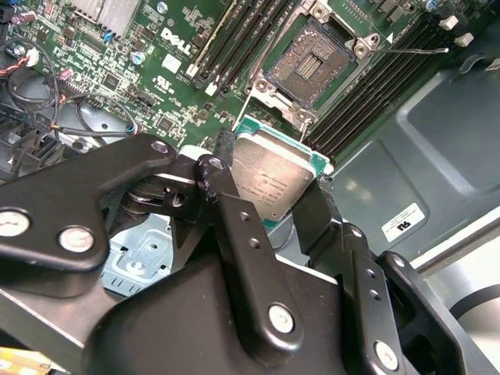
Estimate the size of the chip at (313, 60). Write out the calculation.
Physical span ≈ 5.9 cm
Endpoints: (286, 94), (334, 37)
Span in the image = √((334 - 286)² + (94 - 37)²) = 75 px
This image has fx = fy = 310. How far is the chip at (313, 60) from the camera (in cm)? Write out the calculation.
Distance from the camera = focal length × physical span / span in the image = 310 × 5.9 / 75 = 24.4 cm
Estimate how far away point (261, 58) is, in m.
0.26
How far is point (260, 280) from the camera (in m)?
0.07
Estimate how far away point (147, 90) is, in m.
0.28
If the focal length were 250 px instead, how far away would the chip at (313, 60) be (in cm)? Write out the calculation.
Distance from the camera = focal length × physical span / span in the image = 250 × 5.9 / 75 = 19.7 cm
